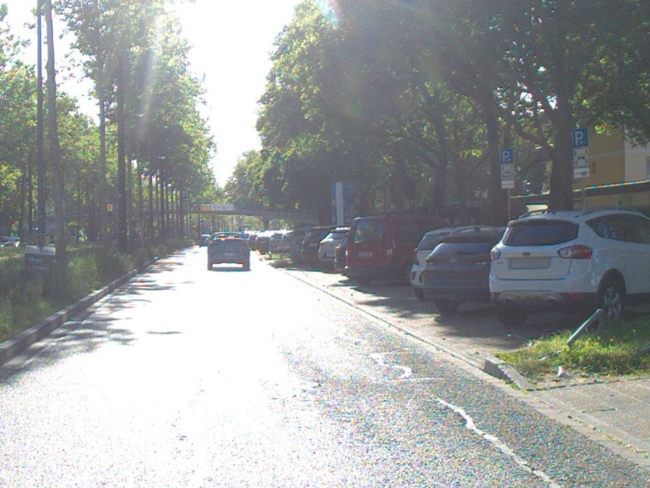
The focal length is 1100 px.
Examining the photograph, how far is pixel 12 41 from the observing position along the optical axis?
76.8 metres

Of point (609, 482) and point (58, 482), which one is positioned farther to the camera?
point (609, 482)

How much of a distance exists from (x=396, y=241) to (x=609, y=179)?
178ft

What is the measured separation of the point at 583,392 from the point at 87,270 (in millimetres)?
17532

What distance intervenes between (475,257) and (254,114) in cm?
4805

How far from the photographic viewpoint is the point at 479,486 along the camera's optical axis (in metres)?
6.89

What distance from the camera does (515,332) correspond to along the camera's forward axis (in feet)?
52.6

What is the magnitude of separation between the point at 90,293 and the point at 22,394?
45.6 ft

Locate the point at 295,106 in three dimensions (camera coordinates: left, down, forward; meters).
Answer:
(1.65, -7.31, 61.74)

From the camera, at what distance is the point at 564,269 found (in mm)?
16129

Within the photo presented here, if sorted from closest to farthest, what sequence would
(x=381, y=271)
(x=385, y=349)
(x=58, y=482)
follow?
(x=58, y=482) → (x=385, y=349) → (x=381, y=271)

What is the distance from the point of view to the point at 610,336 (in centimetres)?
1347

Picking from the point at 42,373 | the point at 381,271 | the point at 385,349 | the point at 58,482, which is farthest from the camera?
the point at 381,271

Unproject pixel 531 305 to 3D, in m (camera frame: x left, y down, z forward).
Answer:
(-3.03, 0.86, 16.60)

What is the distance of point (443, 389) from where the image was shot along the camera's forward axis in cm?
1108

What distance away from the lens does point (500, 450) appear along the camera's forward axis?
8.03 meters

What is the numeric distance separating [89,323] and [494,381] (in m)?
8.46

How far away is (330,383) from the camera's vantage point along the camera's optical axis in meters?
11.5

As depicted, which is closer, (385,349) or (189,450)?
(189,450)

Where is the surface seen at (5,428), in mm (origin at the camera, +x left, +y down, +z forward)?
(2489, 1373, 8412)

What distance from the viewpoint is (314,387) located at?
1090 centimetres

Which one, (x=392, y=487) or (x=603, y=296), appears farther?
(x=603, y=296)

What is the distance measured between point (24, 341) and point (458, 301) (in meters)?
9.11
